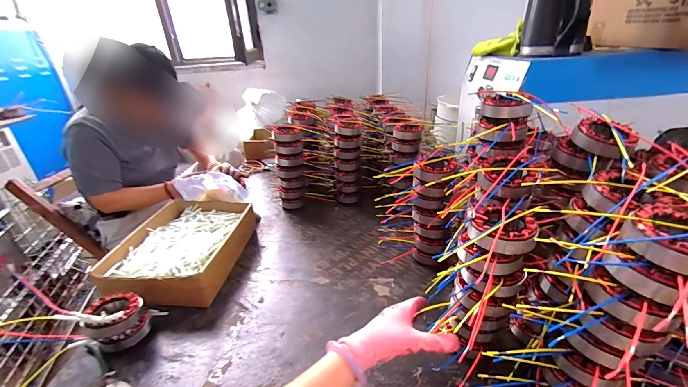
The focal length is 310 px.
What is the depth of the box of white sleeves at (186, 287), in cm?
76.1
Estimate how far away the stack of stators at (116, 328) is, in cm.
57.2
